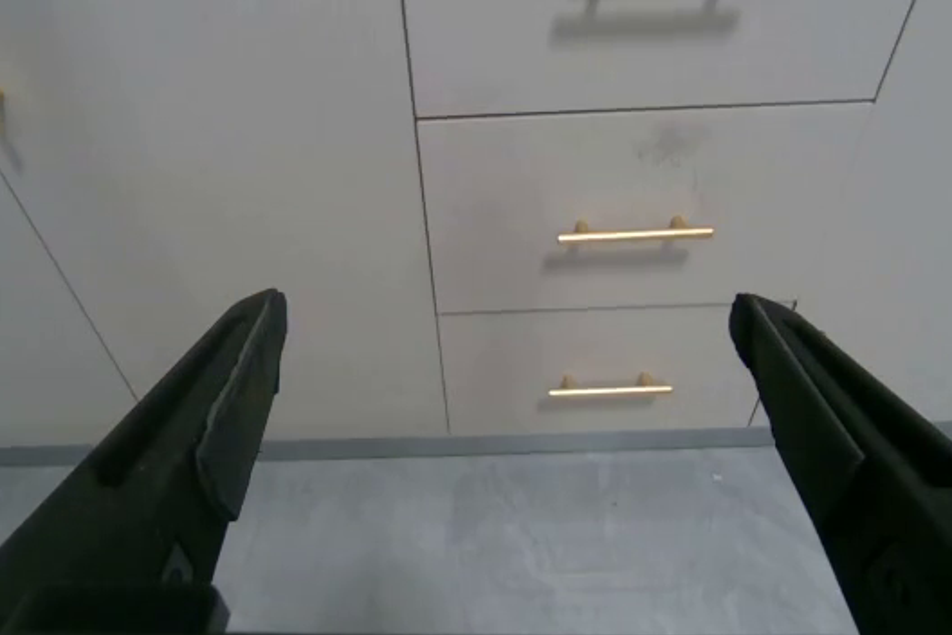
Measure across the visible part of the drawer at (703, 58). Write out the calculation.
True size ≈ 41.1 cm
Endpoints: (411, 58), (887, 58)
Size in the image = 887 - 411 = 476 px
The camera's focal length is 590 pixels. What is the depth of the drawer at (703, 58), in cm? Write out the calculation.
Distance = focal length · true size / size in the image = 590 · 41.1 / 476 = 50.9 cm
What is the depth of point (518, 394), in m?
0.780
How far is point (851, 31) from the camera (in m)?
0.488
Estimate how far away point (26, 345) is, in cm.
69.6
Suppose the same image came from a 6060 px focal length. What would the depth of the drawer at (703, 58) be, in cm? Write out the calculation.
Distance = focal length · true size / size in the image = 6060 · 41.1 / 476 = 523.2 cm
